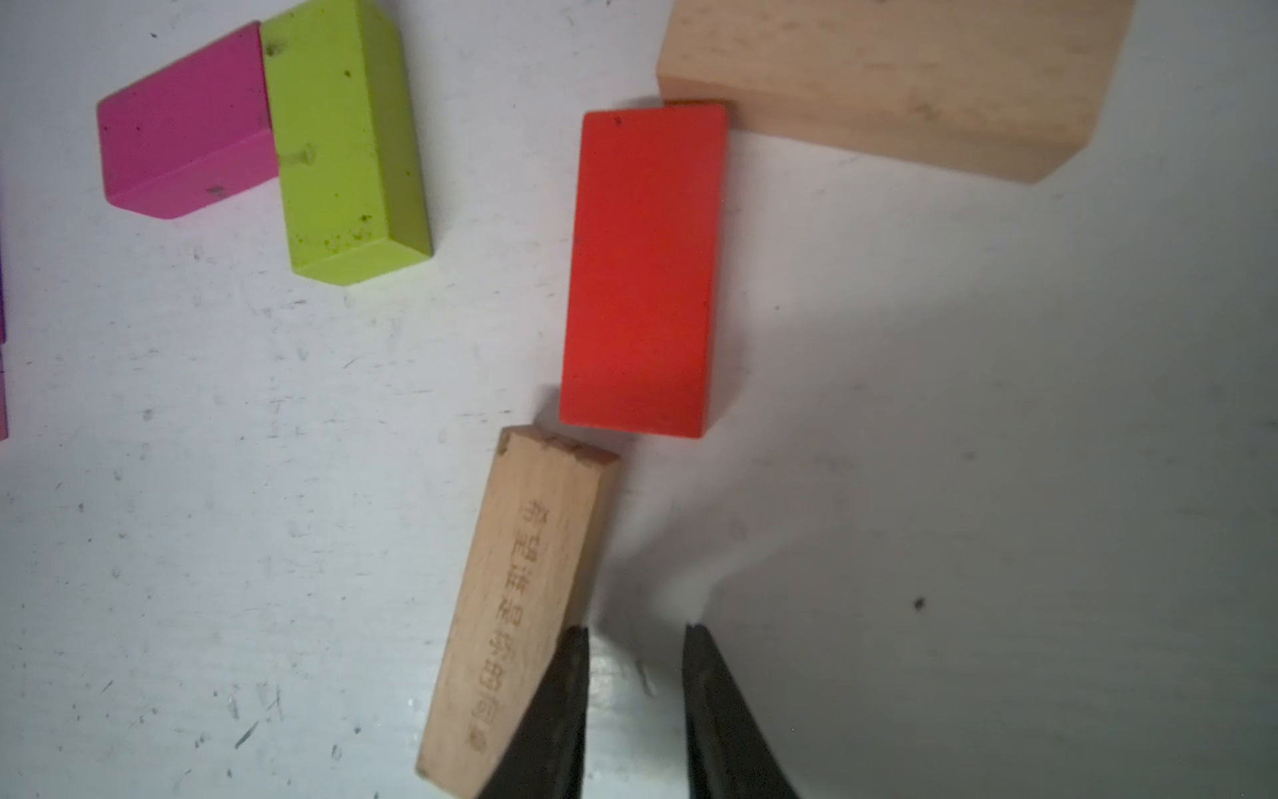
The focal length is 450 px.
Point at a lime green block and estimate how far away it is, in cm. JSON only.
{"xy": [339, 139], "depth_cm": 10.7}
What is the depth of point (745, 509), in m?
0.10
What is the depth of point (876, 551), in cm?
9.1
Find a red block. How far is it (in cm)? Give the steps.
Position in the image: (642, 269)
Edge pixels: (571, 261), (718, 272)
Apparent size = sqrt((718 - 571)^2 + (272 - 261)^2) = 147 px
True size: about 3.0 cm
Distance = focal length * true size / apparent size = 450 * 3.0 / 147 = 9.2 cm
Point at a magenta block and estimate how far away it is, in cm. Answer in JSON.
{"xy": [184, 124], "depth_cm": 12.0}
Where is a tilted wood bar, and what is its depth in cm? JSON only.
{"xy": [519, 602], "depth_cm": 9.4}
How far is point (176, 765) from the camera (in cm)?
13.5
